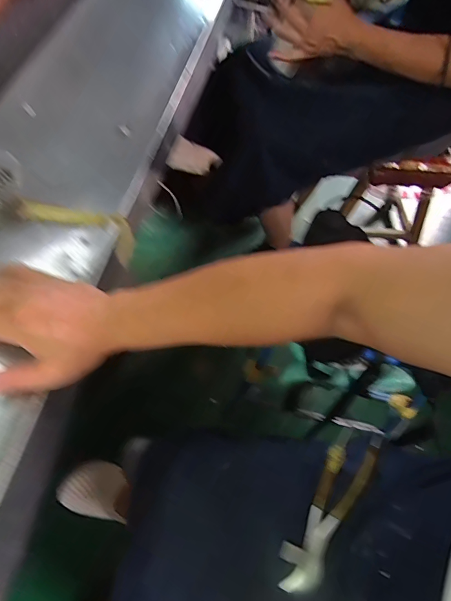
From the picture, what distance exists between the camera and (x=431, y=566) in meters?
0.306

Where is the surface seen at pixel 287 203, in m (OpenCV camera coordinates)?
(0.159, -0.246, 1.012)

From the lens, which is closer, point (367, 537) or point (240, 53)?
point (367, 537)

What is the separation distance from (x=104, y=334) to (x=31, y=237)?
7.06 inches

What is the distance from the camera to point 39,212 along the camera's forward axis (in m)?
0.474

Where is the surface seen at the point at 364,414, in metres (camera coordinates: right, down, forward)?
(0.346, 0.282, 0.966)

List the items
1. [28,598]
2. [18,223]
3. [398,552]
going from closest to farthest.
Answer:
1. [398,552]
2. [18,223]
3. [28,598]

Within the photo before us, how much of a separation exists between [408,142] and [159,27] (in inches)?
23.17

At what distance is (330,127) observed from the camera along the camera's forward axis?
3.083ft

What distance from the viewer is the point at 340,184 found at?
94.1 cm

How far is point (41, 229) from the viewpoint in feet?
1.544

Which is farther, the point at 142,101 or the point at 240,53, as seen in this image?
the point at 240,53

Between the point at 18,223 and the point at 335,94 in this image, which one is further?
the point at 335,94

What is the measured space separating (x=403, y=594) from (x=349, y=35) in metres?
0.836

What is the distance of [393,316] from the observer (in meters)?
0.291

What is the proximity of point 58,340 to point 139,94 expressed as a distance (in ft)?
1.399

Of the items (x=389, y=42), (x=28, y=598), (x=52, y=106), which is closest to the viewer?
(x=52, y=106)

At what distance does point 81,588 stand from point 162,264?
84.4cm

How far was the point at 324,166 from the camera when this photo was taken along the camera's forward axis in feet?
3.370

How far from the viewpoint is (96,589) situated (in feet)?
2.866

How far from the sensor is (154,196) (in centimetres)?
124.3

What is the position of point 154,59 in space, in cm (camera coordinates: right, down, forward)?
(-10.7, -37.5, 64.4)

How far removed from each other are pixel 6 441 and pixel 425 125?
3.108ft
